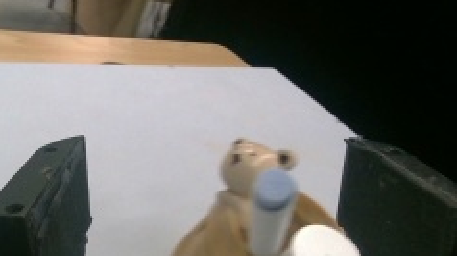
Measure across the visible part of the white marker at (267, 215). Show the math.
Actual size ≈ 1.2 cm
Opposite edges: (249, 212), (291, 219)
Size in pixels = √((291 − 249)² + (219 − 212)²) = 43 px
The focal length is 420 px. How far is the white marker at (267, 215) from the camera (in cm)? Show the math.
Depth = focal length × actual size / size in pixels = 420 × 1.2 / 43 = 11.7 cm
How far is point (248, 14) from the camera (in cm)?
130.1
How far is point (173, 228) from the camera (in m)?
0.274
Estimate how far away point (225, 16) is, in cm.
136.5
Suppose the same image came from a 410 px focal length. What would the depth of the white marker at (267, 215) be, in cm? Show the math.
Depth = focal length × actual size / size in pixels = 410 × 1.2 / 43 = 11.4 cm
